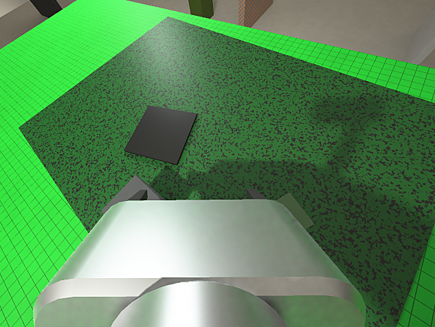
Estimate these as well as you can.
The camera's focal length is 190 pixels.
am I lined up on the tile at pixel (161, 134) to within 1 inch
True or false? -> false
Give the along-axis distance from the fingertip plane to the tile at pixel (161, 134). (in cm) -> 11.3 centimeters
